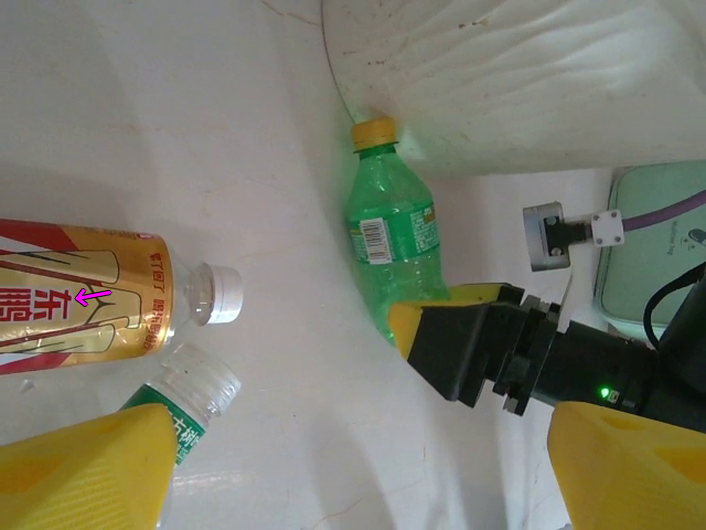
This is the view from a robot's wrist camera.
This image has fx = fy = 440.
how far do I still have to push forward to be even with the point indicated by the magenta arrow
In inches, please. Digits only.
2.8
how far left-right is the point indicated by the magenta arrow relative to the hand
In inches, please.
left: 4.2
